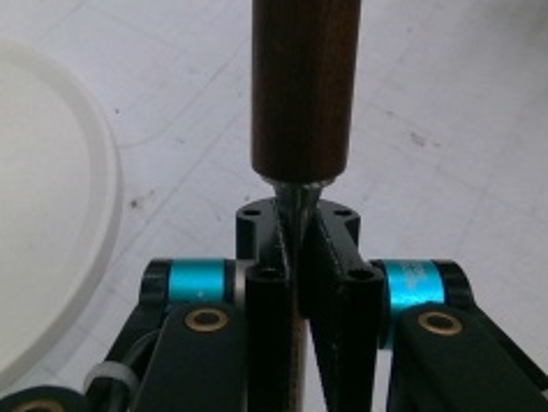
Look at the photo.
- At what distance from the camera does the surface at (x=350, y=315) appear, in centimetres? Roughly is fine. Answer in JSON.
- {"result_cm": 8}
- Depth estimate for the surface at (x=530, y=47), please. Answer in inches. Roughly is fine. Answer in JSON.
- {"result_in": 12}
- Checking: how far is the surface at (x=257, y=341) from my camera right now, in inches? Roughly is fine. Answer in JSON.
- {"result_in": 3}
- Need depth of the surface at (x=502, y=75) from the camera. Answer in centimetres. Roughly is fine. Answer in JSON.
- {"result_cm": 30}
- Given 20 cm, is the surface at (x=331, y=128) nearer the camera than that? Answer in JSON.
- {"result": true}
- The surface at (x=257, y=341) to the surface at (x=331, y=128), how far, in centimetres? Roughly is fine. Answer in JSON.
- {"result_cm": 4}
